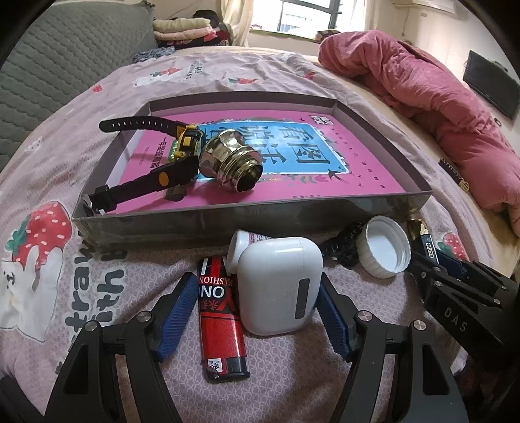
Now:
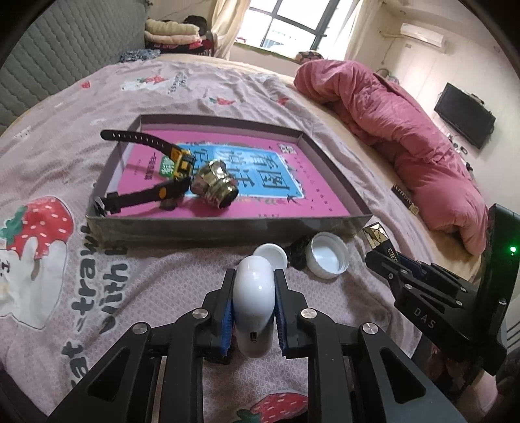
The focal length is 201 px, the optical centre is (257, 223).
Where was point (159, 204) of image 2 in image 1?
[164, 194]
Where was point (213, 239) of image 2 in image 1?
[230, 234]
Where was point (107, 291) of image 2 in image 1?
[99, 307]
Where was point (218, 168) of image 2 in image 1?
[232, 138]
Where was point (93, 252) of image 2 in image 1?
[88, 258]
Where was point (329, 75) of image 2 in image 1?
[353, 47]
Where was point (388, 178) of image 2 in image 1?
[433, 151]
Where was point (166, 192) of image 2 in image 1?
[168, 177]
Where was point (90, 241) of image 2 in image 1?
[87, 246]
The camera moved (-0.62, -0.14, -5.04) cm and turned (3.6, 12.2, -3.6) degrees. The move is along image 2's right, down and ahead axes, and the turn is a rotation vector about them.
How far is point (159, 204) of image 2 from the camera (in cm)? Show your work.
Same point in image 1: (164, 194)
Lens distortion: too large to triangulate
Estimated depth ≈ 18.1 cm
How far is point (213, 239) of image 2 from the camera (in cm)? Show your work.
Same point in image 1: (230, 234)
Lens distortion: small
With the camera's turn undone = (230, 234) rotated by (-3.6, -12.2, 3.6) degrees = (183, 244)
Disparity in x = 183 - 213 = -30 px
Pixels from centre = 183 - 257 = -74 px
Depth = (focal length · move right - pixels from centre · move ahead) / disparity = (201 · (-0.62) - (-74) · (-5.04)) / (-30) = (-124.62 - 372.96) / (-30) = -497.58 / (-30) = 16.6 cm
